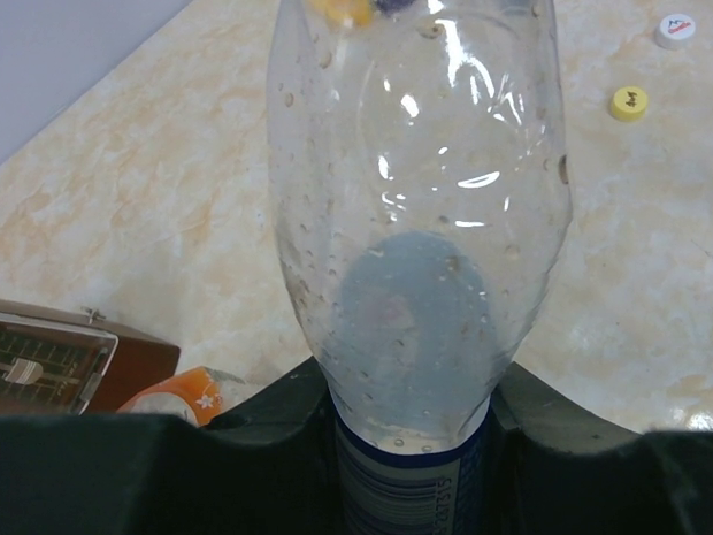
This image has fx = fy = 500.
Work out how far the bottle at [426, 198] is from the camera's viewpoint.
approximately 3.1 inches
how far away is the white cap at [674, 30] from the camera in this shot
approximately 16.6 inches
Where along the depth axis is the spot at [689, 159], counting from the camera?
approximately 15.2 inches
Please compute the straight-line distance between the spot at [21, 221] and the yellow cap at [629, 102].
approximately 24.0 inches
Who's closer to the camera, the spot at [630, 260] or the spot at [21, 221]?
the spot at [630, 260]
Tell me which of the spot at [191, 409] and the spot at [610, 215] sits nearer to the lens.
the spot at [191, 409]
